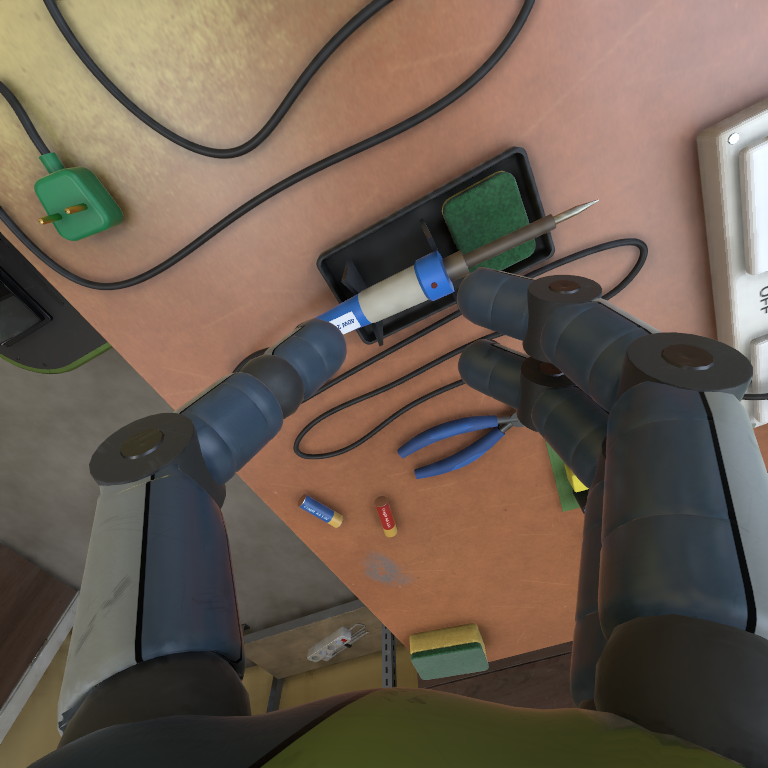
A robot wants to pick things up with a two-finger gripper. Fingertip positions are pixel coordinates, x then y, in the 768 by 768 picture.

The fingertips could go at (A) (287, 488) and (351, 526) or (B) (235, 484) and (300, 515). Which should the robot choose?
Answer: A

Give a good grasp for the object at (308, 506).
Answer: [[287, 487], [353, 525]]

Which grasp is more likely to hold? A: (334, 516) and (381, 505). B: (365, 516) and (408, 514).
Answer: B

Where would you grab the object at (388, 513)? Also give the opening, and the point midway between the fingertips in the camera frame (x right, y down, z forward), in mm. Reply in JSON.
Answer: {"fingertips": [[370, 516], [403, 510]], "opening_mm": 35, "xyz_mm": [3, 137, 434]}

